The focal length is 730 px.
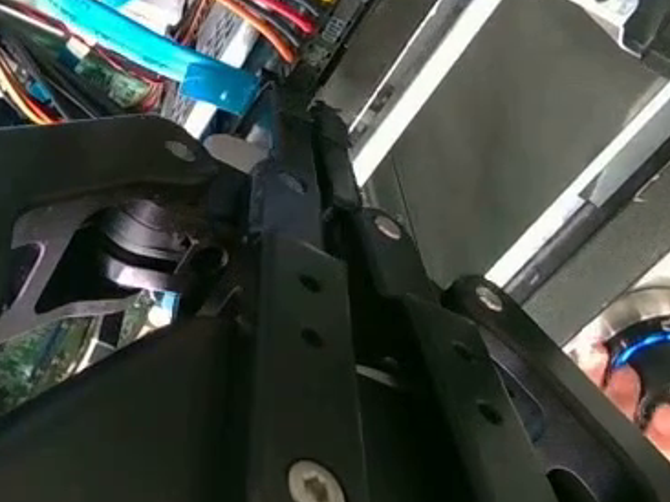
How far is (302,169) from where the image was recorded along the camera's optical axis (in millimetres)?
124

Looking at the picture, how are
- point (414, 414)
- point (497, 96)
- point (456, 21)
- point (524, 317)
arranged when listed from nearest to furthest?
point (414, 414) < point (524, 317) < point (456, 21) < point (497, 96)

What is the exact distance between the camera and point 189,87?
5.85 inches

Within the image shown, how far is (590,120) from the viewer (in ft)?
0.614

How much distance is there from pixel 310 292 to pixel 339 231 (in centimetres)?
3.9

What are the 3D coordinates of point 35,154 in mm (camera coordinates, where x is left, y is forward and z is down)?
(39, 89, -12)

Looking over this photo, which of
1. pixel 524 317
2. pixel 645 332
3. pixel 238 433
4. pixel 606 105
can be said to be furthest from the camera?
pixel 645 332

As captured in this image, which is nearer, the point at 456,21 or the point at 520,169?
the point at 456,21

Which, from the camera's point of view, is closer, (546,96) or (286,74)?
(286,74)

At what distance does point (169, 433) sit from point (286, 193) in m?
0.052

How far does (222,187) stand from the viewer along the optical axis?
0.113 metres

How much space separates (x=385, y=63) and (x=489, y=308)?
2.52 inches

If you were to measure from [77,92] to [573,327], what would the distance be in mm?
175

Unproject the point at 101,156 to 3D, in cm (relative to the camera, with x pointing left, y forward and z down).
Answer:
(3.2, 9.7, -1.3)

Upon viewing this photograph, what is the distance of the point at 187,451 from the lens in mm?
70

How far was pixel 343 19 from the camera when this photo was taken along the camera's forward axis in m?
0.150

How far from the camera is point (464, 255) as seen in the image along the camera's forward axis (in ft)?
0.772

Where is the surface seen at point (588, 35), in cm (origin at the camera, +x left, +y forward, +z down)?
(-7.0, 20.5, -6.0)

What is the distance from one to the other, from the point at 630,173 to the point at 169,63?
0.331ft

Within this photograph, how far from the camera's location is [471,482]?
7.9 centimetres

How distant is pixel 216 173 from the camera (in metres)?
0.112

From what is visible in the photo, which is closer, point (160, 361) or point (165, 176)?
point (160, 361)

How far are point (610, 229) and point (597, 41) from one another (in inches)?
2.43
